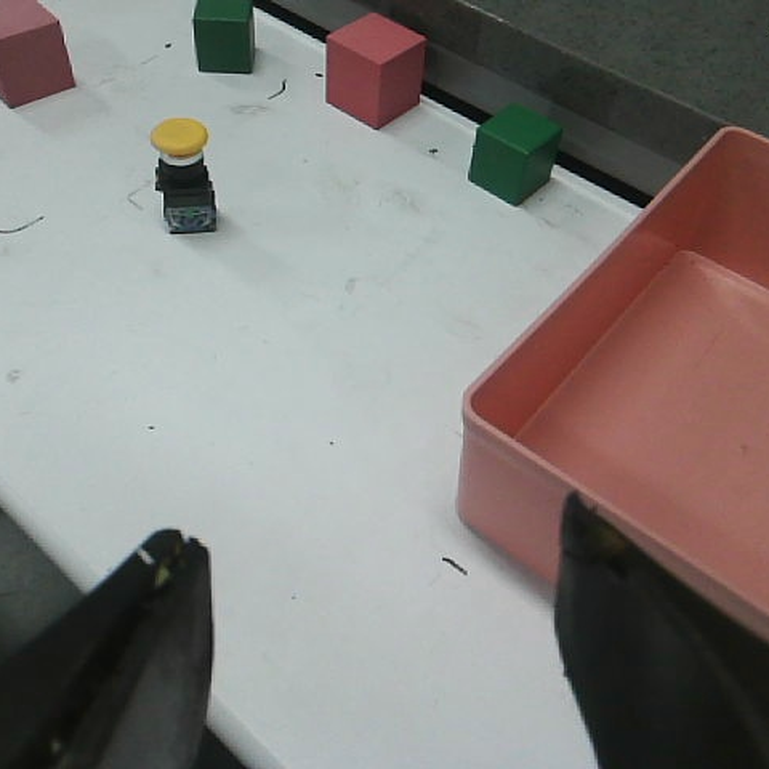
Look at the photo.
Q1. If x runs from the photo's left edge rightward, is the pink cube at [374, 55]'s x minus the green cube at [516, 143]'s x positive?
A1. No.

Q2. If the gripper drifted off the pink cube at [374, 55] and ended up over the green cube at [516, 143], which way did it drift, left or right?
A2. Right.

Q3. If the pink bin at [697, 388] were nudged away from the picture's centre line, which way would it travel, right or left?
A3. Right.

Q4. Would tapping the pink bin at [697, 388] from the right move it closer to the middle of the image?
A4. Yes.

